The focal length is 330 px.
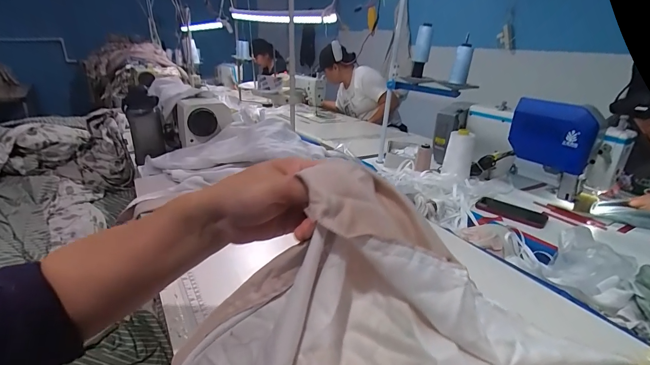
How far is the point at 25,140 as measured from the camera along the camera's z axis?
4.390 feet

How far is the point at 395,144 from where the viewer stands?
52.36 inches

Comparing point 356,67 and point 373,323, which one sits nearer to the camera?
point 373,323

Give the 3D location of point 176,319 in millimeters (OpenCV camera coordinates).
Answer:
(-192, 177, 432)

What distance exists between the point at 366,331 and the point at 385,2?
0.95 meters

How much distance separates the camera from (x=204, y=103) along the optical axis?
1110mm

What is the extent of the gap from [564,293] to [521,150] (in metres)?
0.52

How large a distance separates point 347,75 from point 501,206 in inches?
60.01

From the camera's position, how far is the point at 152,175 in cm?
91.5

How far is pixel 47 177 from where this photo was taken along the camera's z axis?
1.30 metres

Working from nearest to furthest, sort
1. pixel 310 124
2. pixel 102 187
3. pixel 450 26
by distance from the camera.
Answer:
pixel 450 26, pixel 102 187, pixel 310 124

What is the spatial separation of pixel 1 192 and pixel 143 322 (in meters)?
0.76

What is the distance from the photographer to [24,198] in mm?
1208

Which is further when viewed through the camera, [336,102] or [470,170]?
[336,102]

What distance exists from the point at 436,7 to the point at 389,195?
1.17 meters

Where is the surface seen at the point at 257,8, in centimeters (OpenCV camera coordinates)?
(-30.9, -79.2, 152.1)

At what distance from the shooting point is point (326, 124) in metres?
2.04

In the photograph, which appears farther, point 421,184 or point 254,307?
point 421,184

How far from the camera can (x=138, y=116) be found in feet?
3.54

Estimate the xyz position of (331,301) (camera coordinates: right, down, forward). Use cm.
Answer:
(0.5, 8.7, 24.3)

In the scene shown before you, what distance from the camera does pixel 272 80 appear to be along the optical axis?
43.52 inches

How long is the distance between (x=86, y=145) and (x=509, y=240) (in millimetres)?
1828

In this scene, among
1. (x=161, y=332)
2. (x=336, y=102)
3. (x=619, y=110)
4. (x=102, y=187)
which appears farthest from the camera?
(x=336, y=102)
